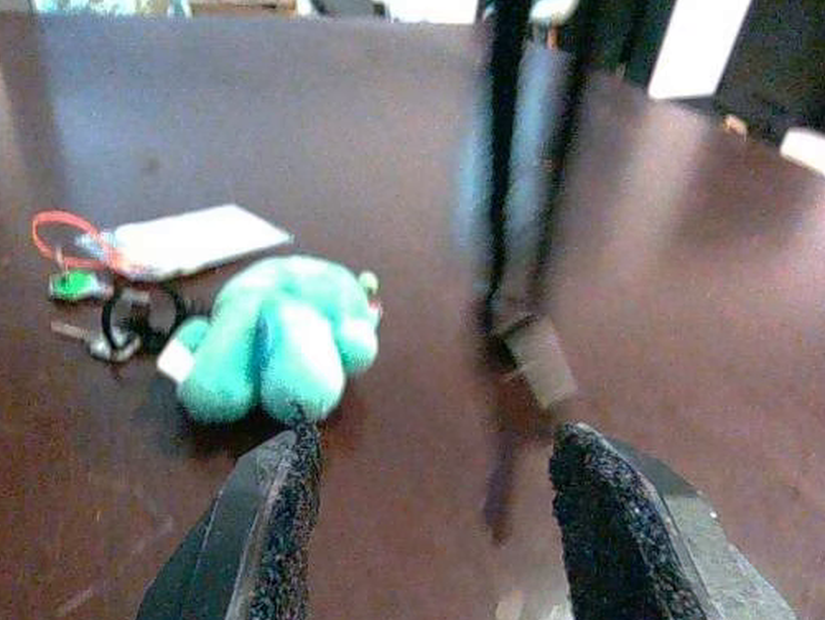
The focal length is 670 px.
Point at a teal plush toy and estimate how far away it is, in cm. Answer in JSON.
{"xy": [290, 330], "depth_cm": 25.5}
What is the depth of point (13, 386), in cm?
27.6
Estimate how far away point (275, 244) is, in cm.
38.7
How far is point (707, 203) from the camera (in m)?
0.503
